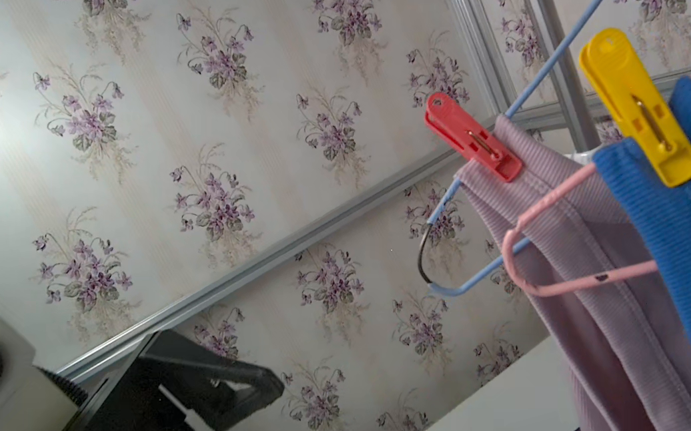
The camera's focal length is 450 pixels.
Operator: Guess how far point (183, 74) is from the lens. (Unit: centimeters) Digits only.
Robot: 72.3
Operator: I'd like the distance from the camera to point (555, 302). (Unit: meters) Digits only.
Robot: 0.237
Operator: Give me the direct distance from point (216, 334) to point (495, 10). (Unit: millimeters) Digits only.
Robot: 717
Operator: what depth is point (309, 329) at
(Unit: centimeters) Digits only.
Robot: 81.0
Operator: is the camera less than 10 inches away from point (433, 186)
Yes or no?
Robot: no
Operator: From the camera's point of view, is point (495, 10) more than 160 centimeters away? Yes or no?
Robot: no
